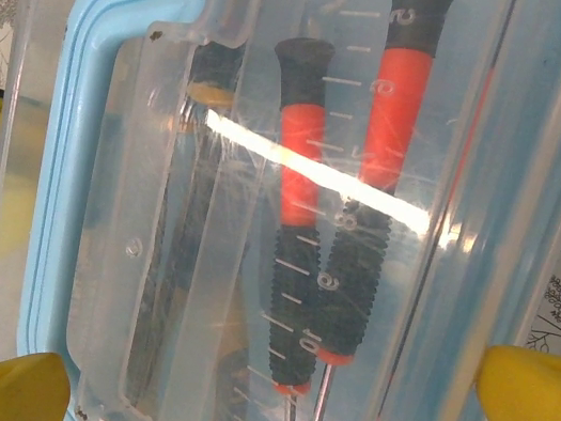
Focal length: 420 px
Seen from the camera, the point at 480,392 lies at a depth of 0.096 metres.
Seen from the camera, of the point at 493,370 and the point at 11,230 the further one is the point at 11,230.
The point at 77,198 has a depth from the camera of 0.116 metres.
As the crow flies, the point at 77,198 to the point at 496,386 is 0.115 metres.
